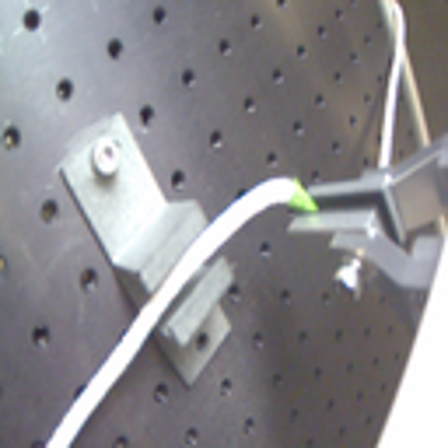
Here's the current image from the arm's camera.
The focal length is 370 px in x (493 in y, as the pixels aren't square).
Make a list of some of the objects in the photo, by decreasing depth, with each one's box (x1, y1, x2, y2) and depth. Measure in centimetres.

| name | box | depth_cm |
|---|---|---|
| silver metal bracket | [60, 116, 234, 385] | 13.7 |
| metal screw | [91, 136, 119, 178] | 13.1 |

